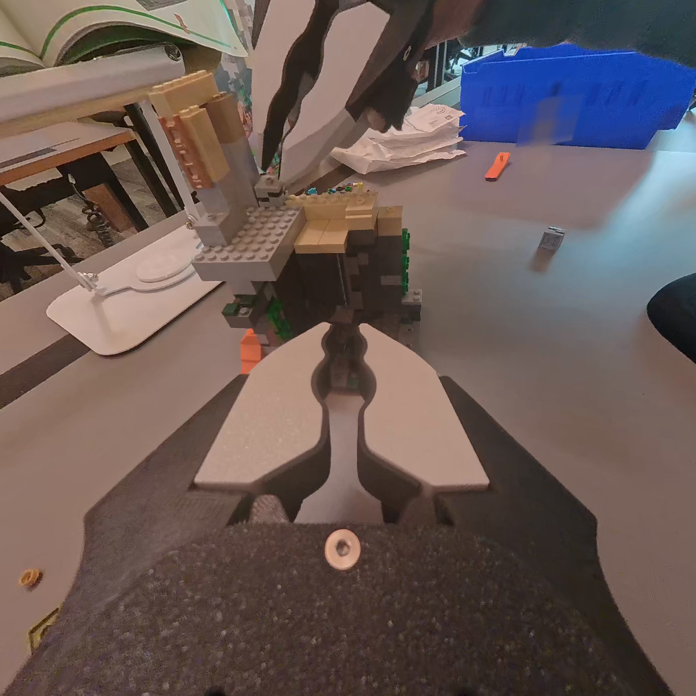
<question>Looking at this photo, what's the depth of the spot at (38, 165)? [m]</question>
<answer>Approx. 1.038m</answer>
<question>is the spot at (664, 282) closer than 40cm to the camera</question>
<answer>Yes</answer>
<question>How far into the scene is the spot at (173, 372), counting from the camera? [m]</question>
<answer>Approx. 0.242m</answer>
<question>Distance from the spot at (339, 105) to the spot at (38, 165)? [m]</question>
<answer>Approx. 1.501m</answer>
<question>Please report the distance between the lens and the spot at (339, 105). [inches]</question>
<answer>Approx. 6.0in</answer>
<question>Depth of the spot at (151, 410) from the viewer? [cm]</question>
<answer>Approx. 21.9cm</answer>
